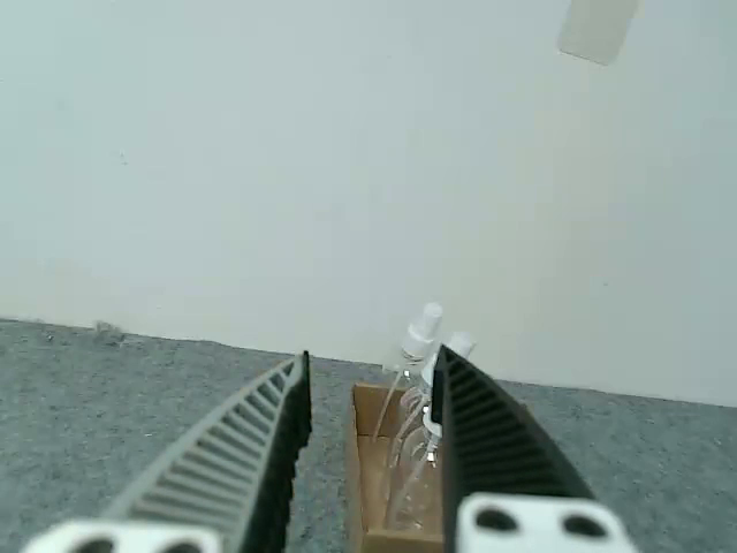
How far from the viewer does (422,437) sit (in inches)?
12.93

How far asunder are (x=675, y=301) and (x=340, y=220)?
0.376 m

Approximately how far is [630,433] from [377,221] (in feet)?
1.130

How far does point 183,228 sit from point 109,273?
94 millimetres

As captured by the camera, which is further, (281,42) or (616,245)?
(616,245)

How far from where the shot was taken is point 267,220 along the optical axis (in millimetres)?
520

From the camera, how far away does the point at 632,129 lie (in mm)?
495

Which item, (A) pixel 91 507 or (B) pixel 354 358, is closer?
(A) pixel 91 507

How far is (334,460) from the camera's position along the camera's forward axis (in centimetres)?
43.7

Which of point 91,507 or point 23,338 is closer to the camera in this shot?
point 91,507

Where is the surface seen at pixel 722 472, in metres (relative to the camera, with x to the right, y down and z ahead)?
(0.351, 0.190, 0.509)

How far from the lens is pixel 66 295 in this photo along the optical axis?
545mm

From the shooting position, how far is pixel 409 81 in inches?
18.59

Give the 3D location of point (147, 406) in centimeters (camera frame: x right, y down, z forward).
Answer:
(-19.3, 11.2, 46.1)

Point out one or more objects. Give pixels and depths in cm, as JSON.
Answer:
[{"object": "white wall", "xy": [346, 172], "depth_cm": 50.3}]

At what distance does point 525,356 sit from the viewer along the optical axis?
0.593 meters

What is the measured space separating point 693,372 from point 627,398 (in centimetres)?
8.3

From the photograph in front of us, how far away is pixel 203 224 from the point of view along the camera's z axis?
519mm
